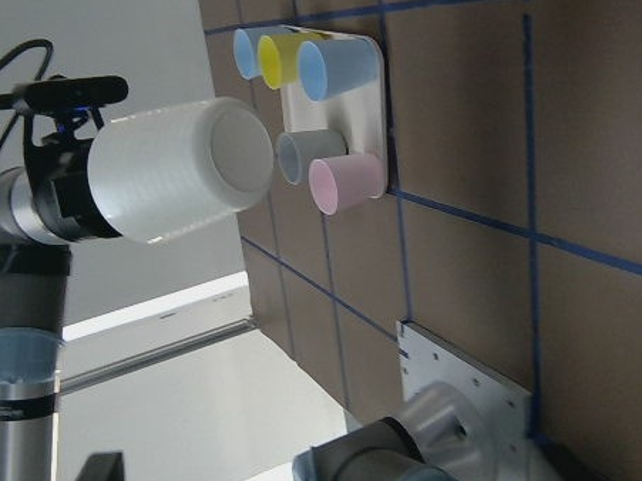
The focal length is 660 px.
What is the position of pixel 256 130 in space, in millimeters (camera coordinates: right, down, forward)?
(-39, -67, 400)

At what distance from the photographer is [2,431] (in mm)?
540

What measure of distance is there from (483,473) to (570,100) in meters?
0.465

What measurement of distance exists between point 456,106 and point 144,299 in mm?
1307

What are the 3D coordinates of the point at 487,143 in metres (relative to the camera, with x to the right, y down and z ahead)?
(0.173, -0.102, 0.703)

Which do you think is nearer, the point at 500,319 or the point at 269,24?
the point at 500,319

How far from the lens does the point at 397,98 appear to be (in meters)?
0.827

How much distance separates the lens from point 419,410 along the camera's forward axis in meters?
0.857

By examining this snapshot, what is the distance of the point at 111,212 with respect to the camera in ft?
1.264

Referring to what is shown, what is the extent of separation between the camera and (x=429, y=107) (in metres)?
0.775

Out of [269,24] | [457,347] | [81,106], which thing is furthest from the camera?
[269,24]

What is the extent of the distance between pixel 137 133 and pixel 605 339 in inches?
18.73

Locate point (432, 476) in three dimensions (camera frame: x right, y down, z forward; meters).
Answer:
(0.107, 0.229, 0.659)

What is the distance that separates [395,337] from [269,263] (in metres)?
0.505

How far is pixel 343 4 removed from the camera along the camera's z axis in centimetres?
87.7

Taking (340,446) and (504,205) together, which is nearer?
(504,205)

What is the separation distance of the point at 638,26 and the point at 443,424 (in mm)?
511

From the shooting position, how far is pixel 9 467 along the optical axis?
0.544 metres

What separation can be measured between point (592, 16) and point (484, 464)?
52.9 centimetres

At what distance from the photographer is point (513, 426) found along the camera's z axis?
78.6 cm

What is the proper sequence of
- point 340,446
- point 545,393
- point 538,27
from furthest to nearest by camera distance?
point 340,446
point 545,393
point 538,27

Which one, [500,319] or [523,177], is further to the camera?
[500,319]

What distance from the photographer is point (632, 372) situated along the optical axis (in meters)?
0.619
